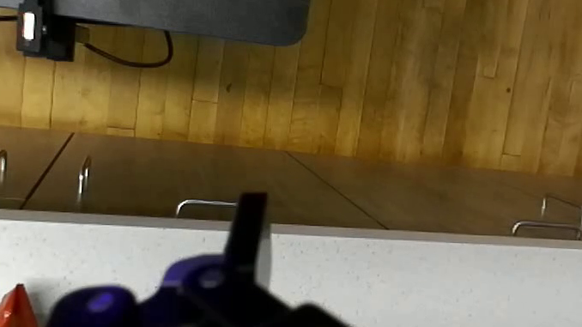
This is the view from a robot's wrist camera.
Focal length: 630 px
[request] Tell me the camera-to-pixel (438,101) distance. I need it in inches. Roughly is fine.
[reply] 63 in
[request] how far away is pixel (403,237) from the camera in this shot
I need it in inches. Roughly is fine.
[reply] 25 in
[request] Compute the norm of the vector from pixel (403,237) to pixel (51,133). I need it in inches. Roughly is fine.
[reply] 35 in
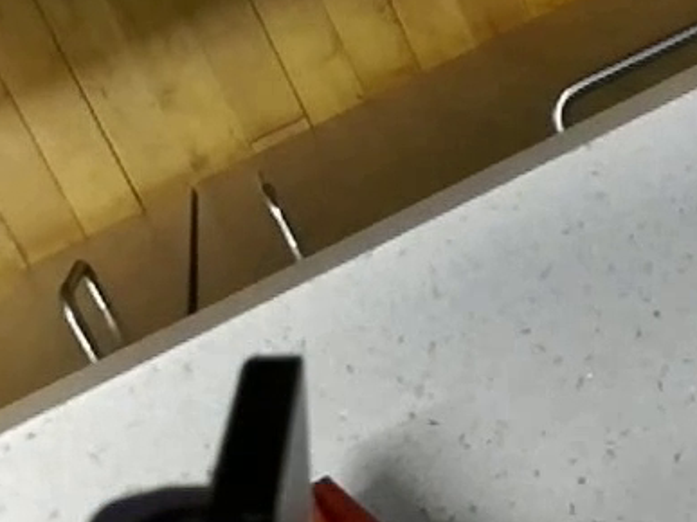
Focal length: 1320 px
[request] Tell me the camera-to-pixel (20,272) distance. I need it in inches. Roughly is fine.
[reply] 48 in
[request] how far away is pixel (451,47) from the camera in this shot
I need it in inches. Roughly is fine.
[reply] 49 in
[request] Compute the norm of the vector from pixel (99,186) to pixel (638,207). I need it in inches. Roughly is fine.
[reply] 36 in
